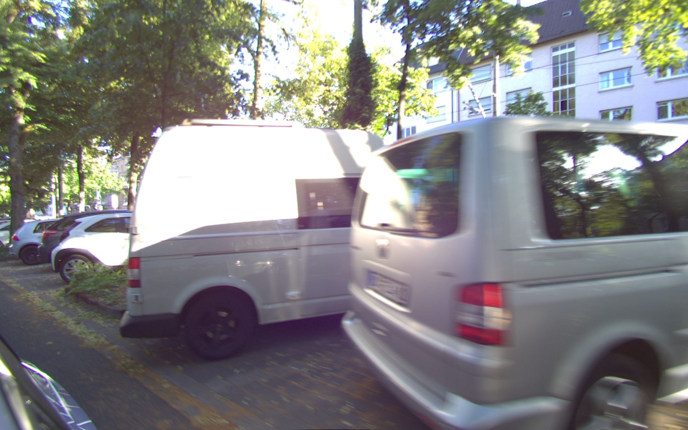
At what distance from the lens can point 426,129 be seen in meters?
2.49

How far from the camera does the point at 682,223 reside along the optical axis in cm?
194

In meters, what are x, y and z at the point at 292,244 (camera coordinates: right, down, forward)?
(-0.50, 0.32, 3.81)

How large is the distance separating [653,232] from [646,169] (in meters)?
0.35

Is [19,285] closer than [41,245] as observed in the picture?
Yes

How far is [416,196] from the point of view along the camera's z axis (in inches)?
85.2

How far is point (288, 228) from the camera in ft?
12.6

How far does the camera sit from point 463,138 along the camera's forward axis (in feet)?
6.21

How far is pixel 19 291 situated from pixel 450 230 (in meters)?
9.49

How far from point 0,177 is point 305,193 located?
41.7 m

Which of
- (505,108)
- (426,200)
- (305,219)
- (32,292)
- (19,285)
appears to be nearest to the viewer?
(505,108)

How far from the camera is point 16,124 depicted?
1451 cm

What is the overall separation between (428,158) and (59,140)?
1019 inches

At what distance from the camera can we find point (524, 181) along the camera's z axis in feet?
5.23

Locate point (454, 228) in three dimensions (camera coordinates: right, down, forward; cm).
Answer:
(54, 7, 167)

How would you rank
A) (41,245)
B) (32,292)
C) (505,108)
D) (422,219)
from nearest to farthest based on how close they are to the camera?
1. (505,108)
2. (422,219)
3. (32,292)
4. (41,245)

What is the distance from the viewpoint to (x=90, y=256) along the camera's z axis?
26.3ft

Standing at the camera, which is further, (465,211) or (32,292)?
(32,292)

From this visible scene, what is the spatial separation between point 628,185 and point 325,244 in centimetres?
270

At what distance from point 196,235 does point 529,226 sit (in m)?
2.98

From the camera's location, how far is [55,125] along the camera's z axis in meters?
16.7

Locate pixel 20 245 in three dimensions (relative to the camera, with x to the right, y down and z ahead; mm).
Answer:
(-10308, 987, 11571)

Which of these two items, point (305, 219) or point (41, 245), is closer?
point (305, 219)
